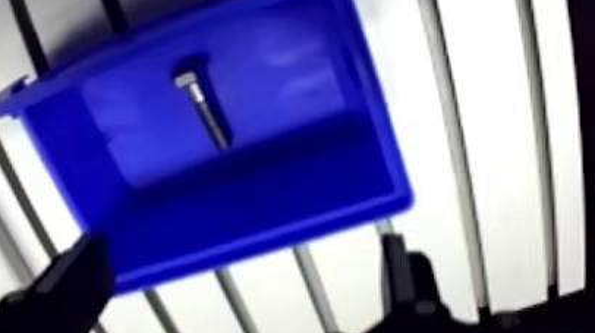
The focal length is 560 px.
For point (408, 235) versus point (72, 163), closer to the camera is point (72, 163).
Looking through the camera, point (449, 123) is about 30cm away.
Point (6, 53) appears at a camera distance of 27cm.
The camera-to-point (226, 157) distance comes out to 30cm.
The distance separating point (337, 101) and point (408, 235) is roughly 9cm.
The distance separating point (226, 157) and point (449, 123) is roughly 12cm.
